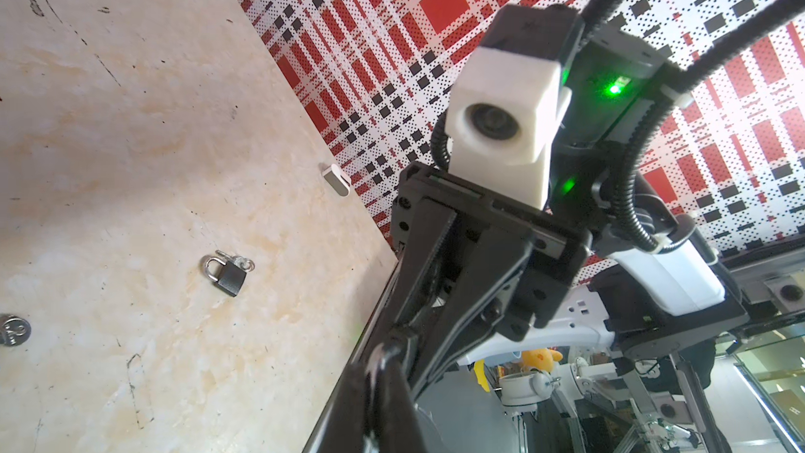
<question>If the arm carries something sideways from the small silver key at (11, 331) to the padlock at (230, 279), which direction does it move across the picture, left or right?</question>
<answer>right</answer>
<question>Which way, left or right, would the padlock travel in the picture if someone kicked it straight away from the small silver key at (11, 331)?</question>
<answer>right</answer>
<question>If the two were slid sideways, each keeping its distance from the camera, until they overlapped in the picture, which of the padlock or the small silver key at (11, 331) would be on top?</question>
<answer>the small silver key</answer>
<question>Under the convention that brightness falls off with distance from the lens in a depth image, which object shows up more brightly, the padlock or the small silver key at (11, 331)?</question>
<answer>the small silver key</answer>
